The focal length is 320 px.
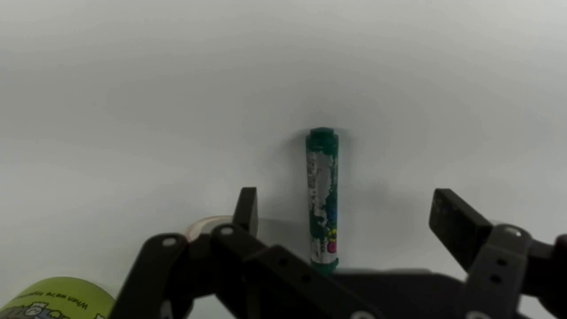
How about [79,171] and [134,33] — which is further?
[79,171]

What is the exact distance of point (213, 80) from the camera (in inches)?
7.64

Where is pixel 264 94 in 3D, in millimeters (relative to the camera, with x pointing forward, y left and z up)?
(197, 12, 41)

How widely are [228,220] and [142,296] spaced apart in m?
0.128

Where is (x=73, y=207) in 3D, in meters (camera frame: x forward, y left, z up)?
(0.215, 0.140, -0.031)

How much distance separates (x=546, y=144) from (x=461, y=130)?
57 millimetres

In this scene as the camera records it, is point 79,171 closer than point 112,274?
Yes

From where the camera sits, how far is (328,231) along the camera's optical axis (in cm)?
20.5

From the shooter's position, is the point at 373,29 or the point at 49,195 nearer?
the point at 373,29

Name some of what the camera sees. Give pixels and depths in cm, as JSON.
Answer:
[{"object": "marker", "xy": [323, 195], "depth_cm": 19.7}]

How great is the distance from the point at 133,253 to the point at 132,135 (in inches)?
3.28

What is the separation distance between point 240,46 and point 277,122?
0.049 m

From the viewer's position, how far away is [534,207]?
0.219 metres

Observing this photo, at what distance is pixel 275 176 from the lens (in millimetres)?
211

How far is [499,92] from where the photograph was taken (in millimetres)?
198

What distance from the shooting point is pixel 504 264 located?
91 millimetres

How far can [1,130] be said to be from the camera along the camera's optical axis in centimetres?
20.1

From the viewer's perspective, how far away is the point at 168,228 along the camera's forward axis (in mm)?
220
